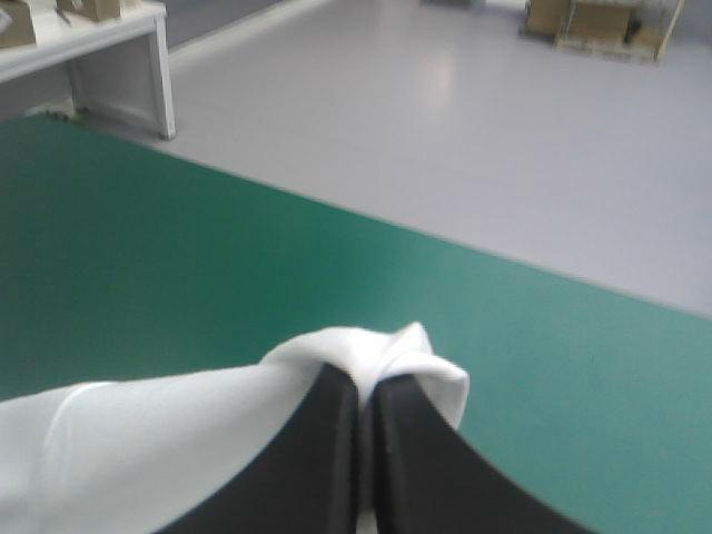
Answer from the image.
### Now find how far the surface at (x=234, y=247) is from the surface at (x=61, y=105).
2442 mm

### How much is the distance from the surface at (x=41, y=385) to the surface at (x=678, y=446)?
609 mm

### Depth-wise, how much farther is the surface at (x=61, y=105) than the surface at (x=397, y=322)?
2065 mm

